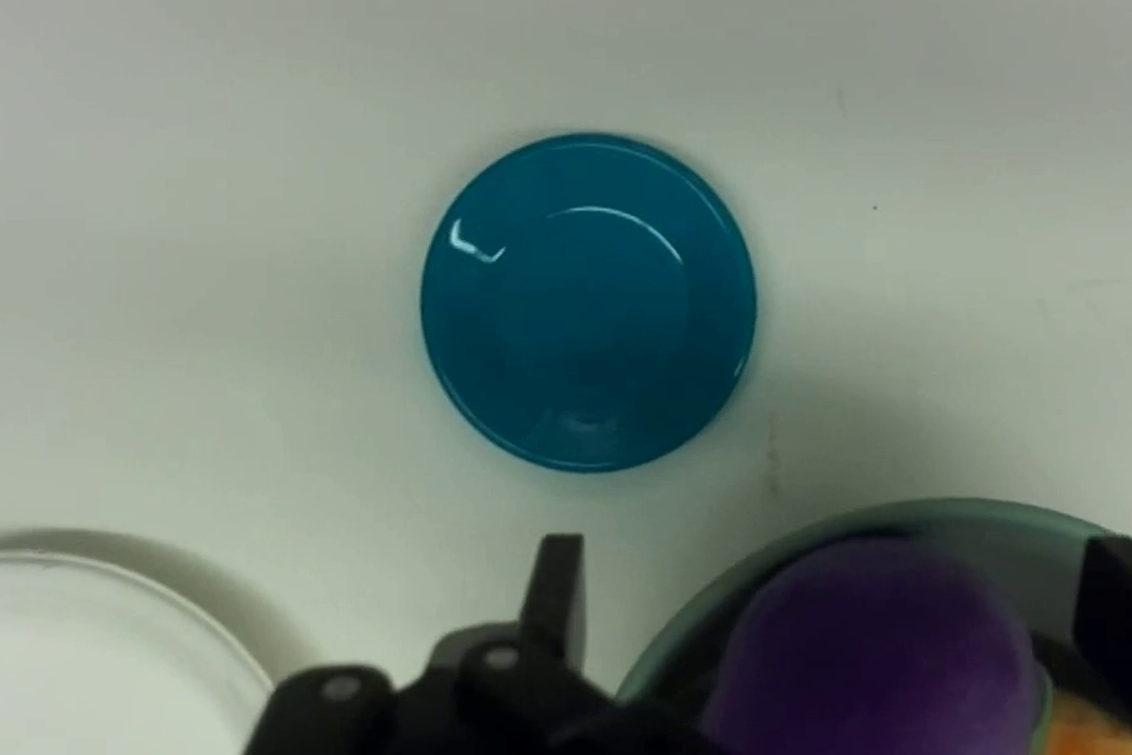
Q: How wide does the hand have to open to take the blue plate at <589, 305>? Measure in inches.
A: 4.0 inches
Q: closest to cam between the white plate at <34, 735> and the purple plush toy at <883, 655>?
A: the purple plush toy
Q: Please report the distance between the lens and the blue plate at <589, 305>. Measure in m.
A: 0.278 meters
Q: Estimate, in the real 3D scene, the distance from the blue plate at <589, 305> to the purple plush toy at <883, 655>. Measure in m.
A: 0.150 meters
